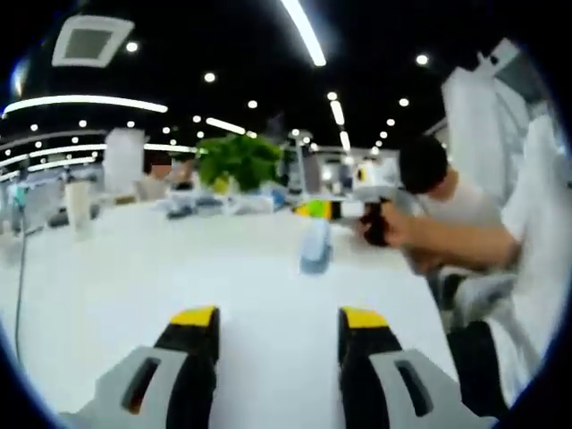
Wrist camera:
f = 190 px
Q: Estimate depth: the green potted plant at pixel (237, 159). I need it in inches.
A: Roughly 20.6 inches
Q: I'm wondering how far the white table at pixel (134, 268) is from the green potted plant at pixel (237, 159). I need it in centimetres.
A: Roughly 41.9 centimetres
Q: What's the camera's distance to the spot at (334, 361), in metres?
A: Roughly 0.093 metres
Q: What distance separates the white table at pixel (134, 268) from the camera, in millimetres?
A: Roughly 187 millimetres
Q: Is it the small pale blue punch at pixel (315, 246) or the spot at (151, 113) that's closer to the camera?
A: The small pale blue punch at pixel (315, 246)
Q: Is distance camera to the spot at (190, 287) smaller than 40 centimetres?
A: Yes
